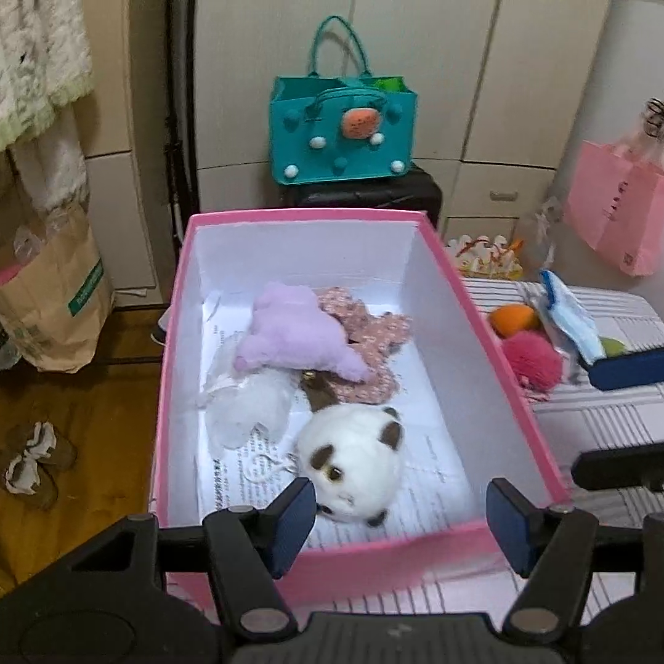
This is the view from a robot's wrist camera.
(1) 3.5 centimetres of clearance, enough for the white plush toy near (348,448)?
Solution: no
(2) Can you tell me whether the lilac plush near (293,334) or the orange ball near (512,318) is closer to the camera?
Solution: the lilac plush
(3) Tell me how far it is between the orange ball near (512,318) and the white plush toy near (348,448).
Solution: 25.2 centimetres
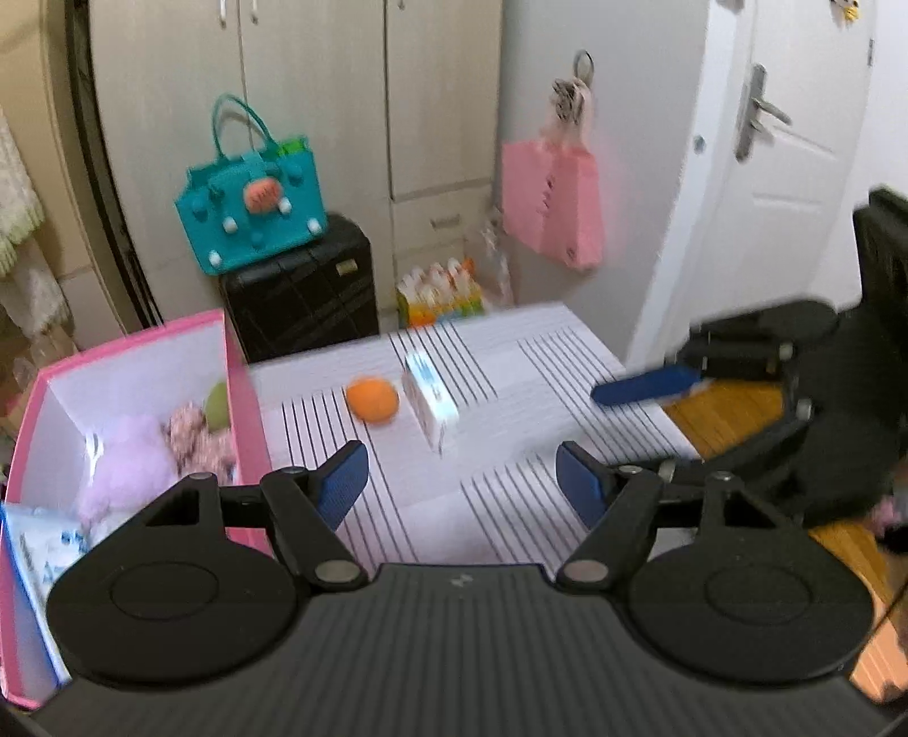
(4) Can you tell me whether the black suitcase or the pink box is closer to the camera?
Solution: the pink box
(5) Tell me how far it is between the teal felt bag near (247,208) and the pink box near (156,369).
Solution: 53.0 centimetres
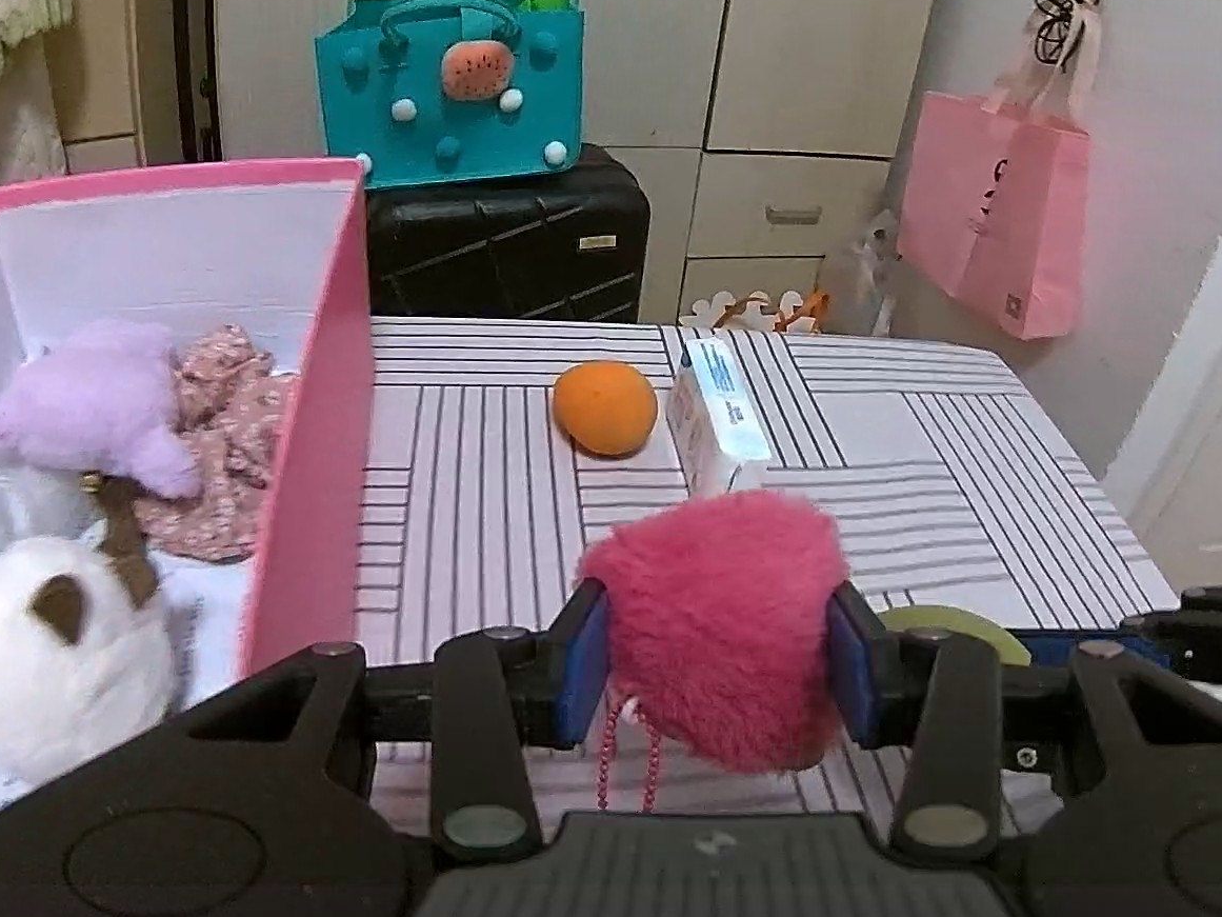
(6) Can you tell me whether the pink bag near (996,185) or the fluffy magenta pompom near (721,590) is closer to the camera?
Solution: the fluffy magenta pompom
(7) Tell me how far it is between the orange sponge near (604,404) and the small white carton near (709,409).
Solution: 4.6 centimetres
